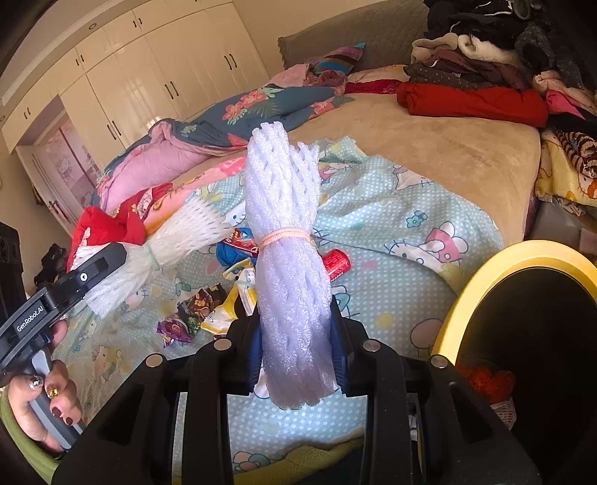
Which one's nearer, the red can seen at [336, 260] or the yellow-rimmed trash bin seen at [481, 276]?
1) the red can
2) the yellow-rimmed trash bin
Answer: 2
i need the depth for the point at [321, 172]
1) 62.5 cm
2) 41.3 cm
Answer: 2
Estimate the real-world distance between the yellow-rimmed trash bin seen at [481, 276] and the red can seen at [336, 260].
1) 14.5 cm
2) 6.8 cm
Answer: 1
how far apart the point at [349, 200] and the point at [389, 268]
1) 8.0 cm
2) 4.7 cm
3) 13.7 cm
4) 23.2 cm
Answer: 3
How much distance separates the camera from the point at [178, 302]?
1) 58.3 cm
2) 107.9 cm
3) 31.5 cm
Answer: 3
Which has the larger distance to the camera, the point at [389, 268] or the point at [377, 131]?
1) the point at [377, 131]
2) the point at [389, 268]
Answer: 1
Which of these is closer to the viewer: the point at [437, 410] or the point at [349, 200]?
1) the point at [437, 410]
2) the point at [349, 200]
Answer: 1
